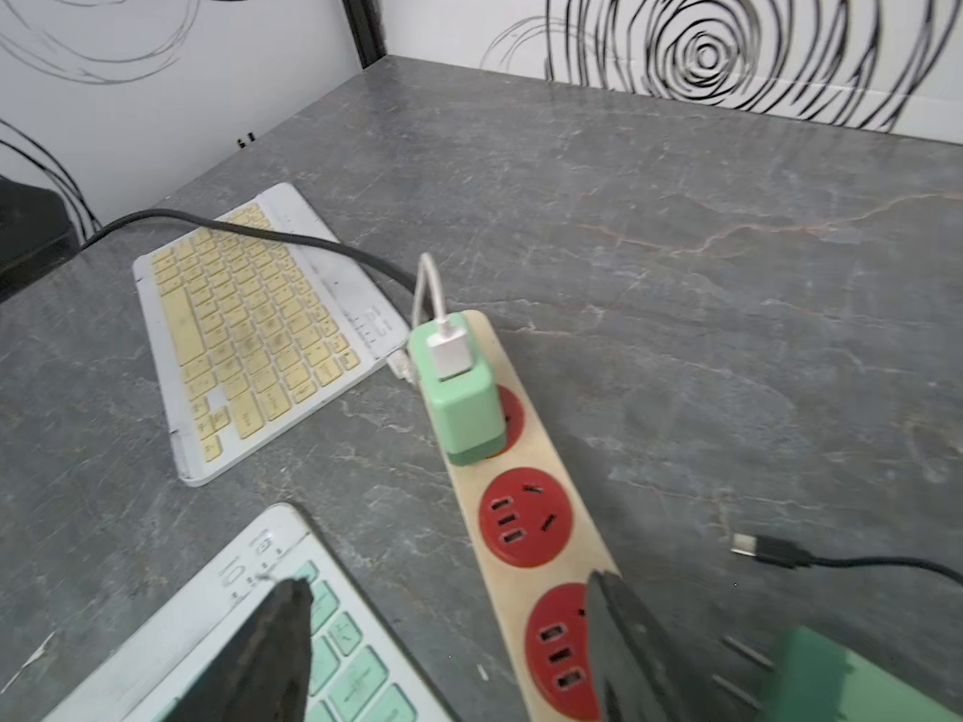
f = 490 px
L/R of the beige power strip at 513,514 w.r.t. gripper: right
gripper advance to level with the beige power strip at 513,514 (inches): 3.0
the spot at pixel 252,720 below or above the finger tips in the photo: below
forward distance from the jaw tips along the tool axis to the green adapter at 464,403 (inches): 3.3
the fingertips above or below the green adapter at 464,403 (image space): below
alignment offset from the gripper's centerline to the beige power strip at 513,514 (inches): 1.0 to the right, then 2.4 down
